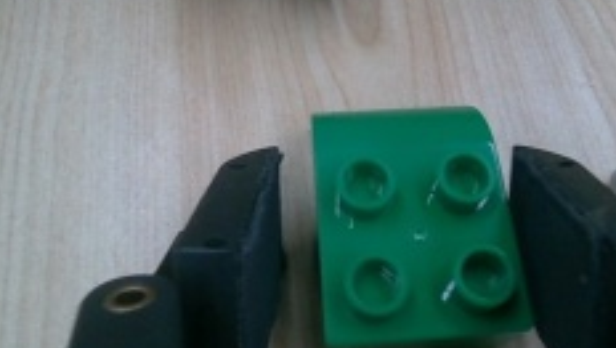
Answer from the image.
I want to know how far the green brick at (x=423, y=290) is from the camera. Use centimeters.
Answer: 8.0 cm
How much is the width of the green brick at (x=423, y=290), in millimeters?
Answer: 28 mm
